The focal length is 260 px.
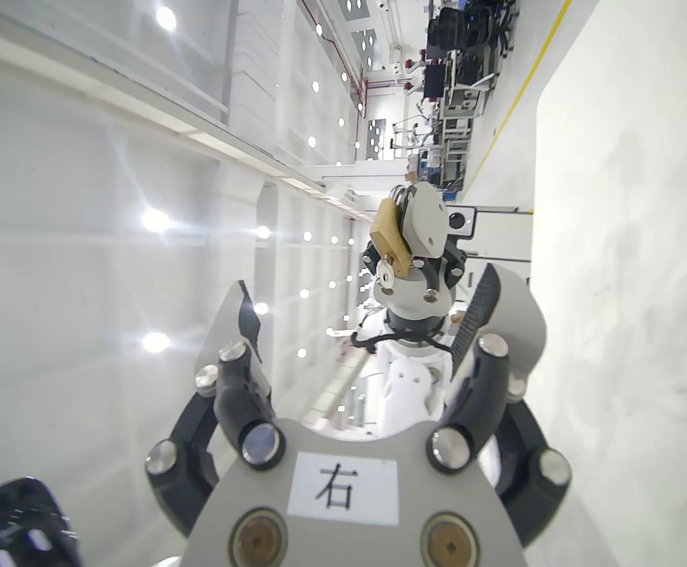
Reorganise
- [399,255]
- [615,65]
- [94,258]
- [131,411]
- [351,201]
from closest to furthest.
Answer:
[399,255] → [615,65] → [94,258] → [131,411] → [351,201]

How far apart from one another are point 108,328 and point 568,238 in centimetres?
581.7

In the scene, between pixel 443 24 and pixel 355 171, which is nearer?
pixel 443 24

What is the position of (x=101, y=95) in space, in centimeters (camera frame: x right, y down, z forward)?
(-324.8, -227.7, 294.5)

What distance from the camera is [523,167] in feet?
8.59

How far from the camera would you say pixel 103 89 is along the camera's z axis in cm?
283.3

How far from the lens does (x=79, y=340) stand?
368.7 cm

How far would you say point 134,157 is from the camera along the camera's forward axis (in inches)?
155.75

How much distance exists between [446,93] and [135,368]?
296.20 inches

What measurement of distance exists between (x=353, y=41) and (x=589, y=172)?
8795 millimetres

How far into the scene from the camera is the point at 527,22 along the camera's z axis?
2391mm

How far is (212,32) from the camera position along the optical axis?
15.637ft

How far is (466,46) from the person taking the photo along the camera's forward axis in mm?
3199

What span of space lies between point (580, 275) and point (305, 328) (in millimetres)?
6439

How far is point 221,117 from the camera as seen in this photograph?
5.22 m

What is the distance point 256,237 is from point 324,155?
3174 millimetres

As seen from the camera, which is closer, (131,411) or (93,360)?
(93,360)

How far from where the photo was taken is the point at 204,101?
4.90m

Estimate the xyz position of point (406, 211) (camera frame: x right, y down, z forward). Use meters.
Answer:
(0.037, -0.039, 0.166)

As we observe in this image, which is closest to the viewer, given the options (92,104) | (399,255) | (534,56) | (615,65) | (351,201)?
(399,255)

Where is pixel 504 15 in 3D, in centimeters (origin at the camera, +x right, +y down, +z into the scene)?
(190.7, -315.2, 288.3)

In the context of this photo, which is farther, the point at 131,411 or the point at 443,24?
the point at 131,411

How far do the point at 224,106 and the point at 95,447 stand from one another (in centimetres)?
702.2
